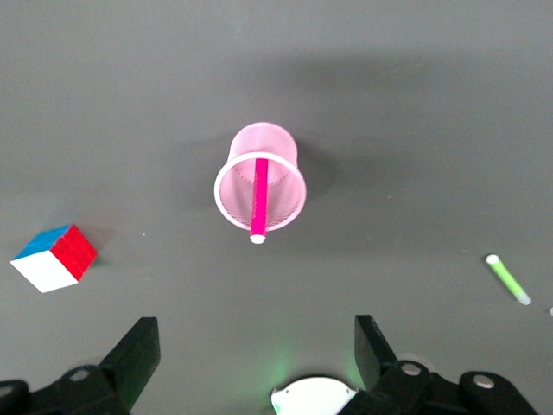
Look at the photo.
the color cube camera depth = 0.427 m
